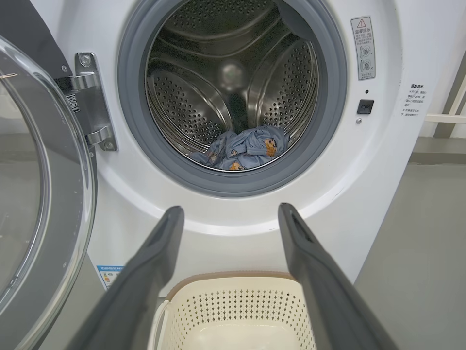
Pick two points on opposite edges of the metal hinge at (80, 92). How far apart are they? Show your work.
True span: about 10.8 cm
Edge pixels: (73, 62), (94, 144)
Span in pixels = sqrt((94 - 73)^2 + (144 - 62)^2) = 85 px
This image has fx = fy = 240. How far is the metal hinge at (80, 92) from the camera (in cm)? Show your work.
Depth = focal length * true span / span in pixels = 240 * 10.8 / 85 = 30.5 cm
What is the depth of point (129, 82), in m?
0.32
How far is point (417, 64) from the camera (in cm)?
30.6
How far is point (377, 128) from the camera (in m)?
0.36
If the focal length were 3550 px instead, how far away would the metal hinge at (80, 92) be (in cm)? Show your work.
Depth = focal length * true span / span in pixels = 3550 * 10.8 / 85 = 451.1 cm
